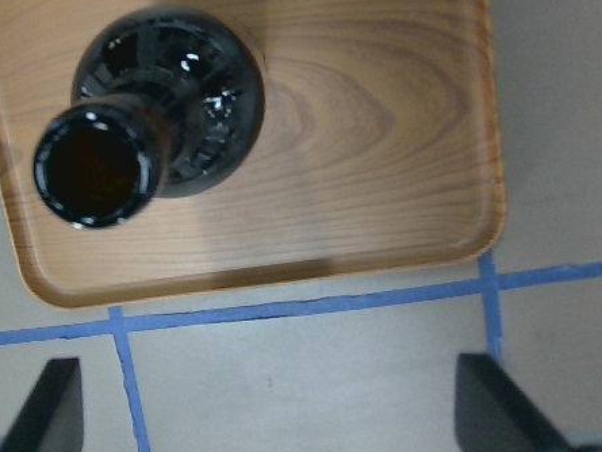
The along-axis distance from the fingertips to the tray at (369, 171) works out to 0.226 m.
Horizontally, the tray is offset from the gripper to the right.
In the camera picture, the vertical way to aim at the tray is up.
